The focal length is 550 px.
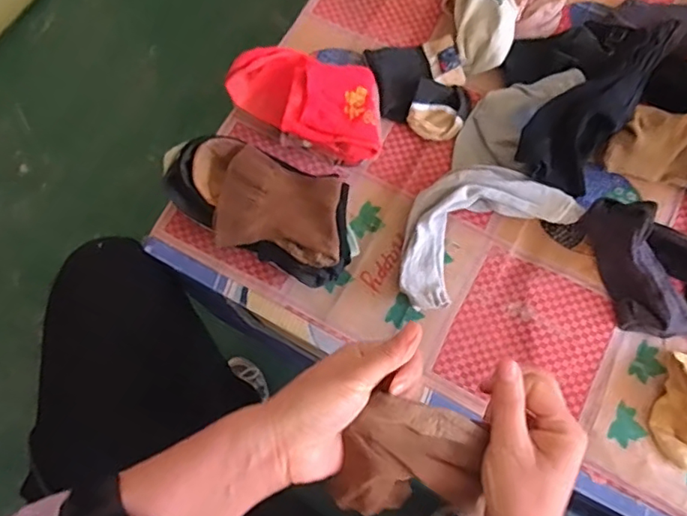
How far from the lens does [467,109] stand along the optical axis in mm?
620

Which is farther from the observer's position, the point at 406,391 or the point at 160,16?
the point at 160,16

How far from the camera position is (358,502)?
1.213 feet

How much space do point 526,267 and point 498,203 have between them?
7.4 cm

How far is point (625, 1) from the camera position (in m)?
0.666

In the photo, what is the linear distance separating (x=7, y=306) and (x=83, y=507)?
1.033 meters

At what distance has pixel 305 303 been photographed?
1.890 ft

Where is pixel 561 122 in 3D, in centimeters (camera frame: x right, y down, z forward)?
(22.8, -14.2, 57.1)

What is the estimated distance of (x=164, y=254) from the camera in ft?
1.928

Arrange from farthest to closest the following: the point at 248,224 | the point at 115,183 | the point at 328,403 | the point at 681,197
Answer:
the point at 115,183 → the point at 681,197 → the point at 248,224 → the point at 328,403

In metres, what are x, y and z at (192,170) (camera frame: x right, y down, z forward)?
(-0.151, -0.087, 0.552)

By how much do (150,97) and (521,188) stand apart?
1020 mm

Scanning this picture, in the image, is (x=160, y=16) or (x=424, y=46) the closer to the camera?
(x=424, y=46)

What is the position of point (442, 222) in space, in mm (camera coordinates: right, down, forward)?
(107, -38, 593)

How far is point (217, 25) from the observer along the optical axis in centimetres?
132.9

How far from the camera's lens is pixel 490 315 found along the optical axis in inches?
22.41

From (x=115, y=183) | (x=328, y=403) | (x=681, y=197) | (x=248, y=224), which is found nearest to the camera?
(x=328, y=403)

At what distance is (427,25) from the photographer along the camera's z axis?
679 mm

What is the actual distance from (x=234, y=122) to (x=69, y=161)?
804 mm

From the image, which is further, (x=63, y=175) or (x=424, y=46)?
(x=63, y=175)

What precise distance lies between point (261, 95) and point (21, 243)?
87.6cm

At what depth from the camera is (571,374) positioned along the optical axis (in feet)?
1.791

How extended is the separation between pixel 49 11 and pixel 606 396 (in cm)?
149.8
